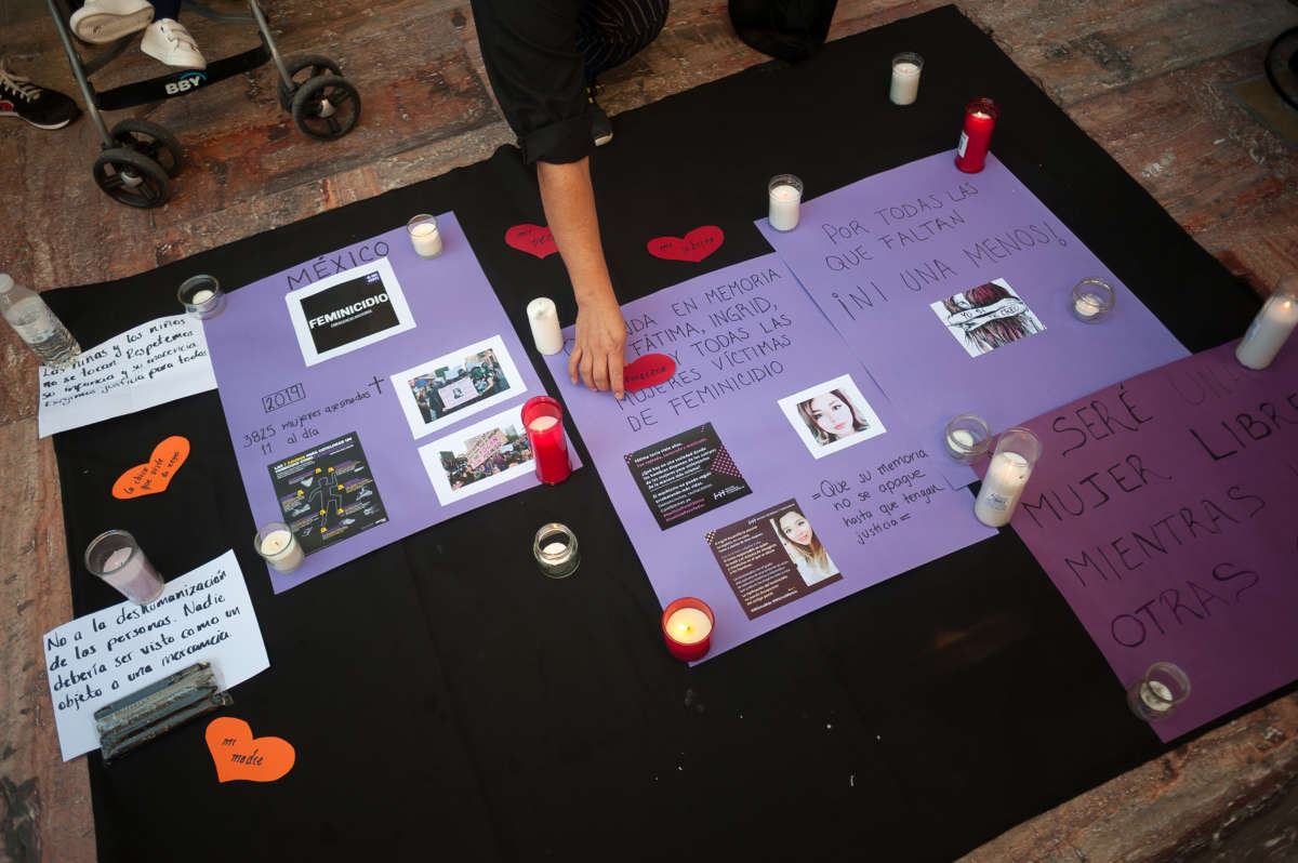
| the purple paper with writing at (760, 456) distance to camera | 166 cm. |
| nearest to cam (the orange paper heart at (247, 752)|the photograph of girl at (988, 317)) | The orange paper heart. |
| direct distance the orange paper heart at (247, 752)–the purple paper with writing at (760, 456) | 83 cm. |
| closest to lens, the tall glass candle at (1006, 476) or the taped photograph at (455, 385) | The tall glass candle. |
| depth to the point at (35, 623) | 162 cm. |
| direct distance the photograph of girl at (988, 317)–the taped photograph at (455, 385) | 86 cm. |
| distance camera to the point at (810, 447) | 167 cm. |
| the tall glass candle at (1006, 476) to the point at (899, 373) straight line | 28 cm. |
